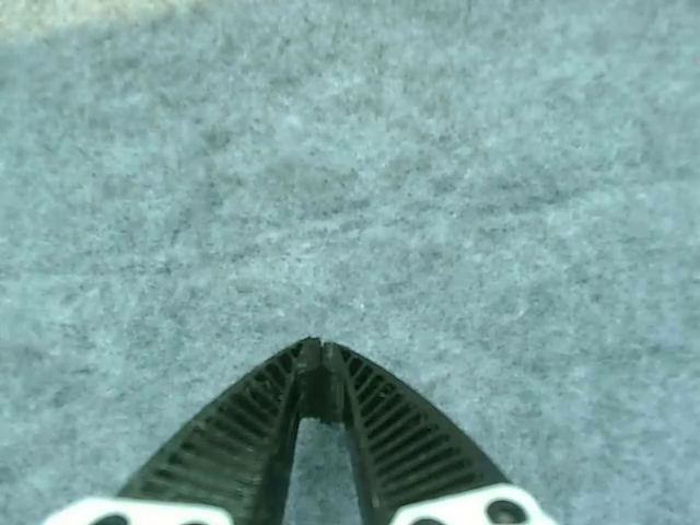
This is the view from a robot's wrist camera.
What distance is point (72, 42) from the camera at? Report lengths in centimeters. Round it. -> Somewhere near 15 cm.
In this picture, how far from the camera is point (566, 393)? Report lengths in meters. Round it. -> Somewhere near 0.12 m.
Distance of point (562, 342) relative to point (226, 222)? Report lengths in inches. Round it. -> ~4 in
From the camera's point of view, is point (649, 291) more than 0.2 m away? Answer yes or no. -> No.
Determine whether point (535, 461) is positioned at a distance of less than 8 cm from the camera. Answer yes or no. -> No.
